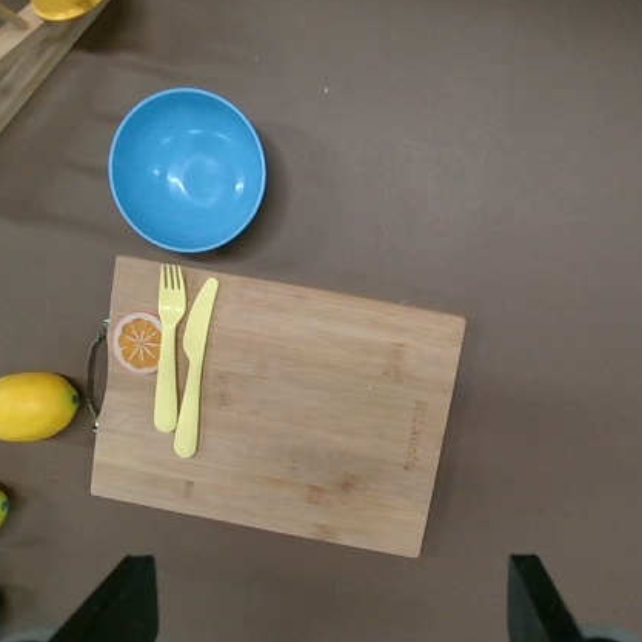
the orange near 139,328 est. width	45 mm
